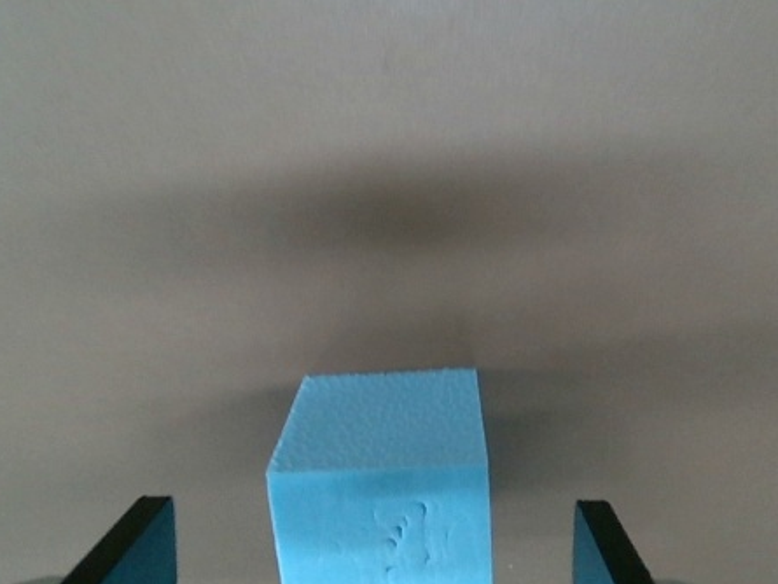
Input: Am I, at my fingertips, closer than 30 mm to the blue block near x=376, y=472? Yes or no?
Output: yes
